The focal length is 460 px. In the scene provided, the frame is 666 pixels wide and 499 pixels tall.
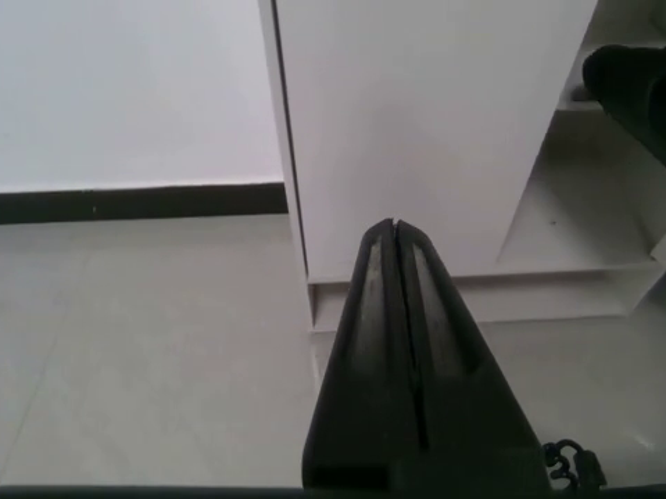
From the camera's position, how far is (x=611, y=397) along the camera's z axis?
514 mm

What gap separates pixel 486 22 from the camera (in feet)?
0.932

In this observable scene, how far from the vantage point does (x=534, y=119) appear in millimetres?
339

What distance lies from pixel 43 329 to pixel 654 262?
73.8cm

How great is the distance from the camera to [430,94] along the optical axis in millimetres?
321

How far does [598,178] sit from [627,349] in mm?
223

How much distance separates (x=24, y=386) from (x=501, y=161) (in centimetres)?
58.3

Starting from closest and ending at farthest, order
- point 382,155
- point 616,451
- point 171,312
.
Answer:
point 382,155 → point 616,451 → point 171,312

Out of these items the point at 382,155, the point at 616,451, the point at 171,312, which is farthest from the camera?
the point at 171,312

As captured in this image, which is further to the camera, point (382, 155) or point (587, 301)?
point (587, 301)

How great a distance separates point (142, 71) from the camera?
533 millimetres

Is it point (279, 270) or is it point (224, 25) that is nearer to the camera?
point (224, 25)

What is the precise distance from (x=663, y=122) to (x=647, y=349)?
39.0 centimetres

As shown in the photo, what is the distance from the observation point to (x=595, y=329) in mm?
574

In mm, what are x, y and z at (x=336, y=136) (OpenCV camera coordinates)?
(2, -86, 345)

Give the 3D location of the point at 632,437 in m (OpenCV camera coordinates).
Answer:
(0.337, 0.212, 0.483)

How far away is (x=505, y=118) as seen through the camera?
0.337 m

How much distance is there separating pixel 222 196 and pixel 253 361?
247 mm

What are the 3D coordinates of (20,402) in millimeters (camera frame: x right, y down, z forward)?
(-361, 177, 530)

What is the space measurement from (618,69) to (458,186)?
14.5 centimetres

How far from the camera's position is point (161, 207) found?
67.1 centimetres

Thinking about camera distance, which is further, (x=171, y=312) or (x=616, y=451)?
(x=171, y=312)

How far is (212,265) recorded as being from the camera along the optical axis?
2.103ft
